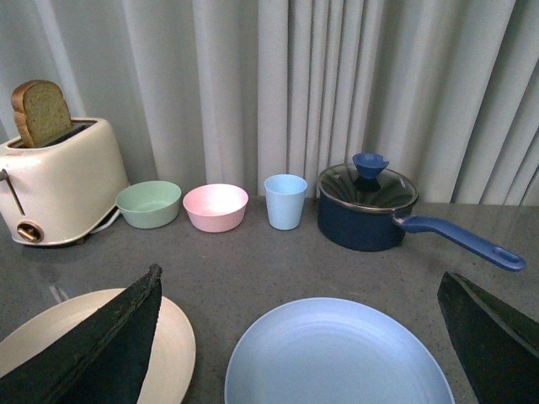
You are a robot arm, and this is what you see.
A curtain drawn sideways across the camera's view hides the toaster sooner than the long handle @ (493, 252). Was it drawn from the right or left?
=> left
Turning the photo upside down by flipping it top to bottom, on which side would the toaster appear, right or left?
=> left
